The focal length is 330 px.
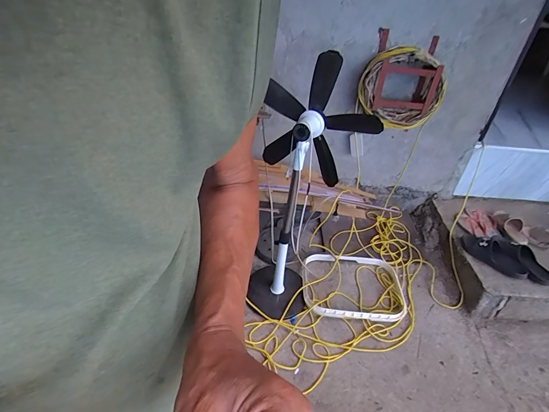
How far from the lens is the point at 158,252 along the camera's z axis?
0.824 feet

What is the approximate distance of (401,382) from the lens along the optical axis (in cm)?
119.9

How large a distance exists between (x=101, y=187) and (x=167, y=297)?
11.5 centimetres

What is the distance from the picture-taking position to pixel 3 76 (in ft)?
0.465

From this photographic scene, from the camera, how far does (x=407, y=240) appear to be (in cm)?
170.7

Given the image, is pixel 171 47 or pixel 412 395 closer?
pixel 171 47

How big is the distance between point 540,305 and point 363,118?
1.183 meters

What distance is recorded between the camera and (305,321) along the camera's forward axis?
4.493ft

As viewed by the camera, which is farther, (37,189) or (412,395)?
(412,395)

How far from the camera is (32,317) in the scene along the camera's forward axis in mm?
215

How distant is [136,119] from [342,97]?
136.9cm

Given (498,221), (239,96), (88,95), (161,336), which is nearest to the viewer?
(88,95)

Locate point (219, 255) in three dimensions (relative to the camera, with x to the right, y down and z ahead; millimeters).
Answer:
(-53, 48, 317)

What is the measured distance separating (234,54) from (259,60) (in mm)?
19

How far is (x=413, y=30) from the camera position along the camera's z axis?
122.1 cm

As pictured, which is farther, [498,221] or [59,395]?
[498,221]

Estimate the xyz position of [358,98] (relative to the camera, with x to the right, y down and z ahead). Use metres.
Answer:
(0.362, -0.462, 1.400)

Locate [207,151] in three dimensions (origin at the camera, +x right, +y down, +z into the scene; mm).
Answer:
(-50, -40, 243)

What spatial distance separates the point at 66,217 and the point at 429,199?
73.27 inches

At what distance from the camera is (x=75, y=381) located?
8.45 inches

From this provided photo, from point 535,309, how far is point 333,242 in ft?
2.982

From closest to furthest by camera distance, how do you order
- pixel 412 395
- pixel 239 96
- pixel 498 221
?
pixel 239 96 < pixel 412 395 < pixel 498 221

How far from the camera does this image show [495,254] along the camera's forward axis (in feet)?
4.746
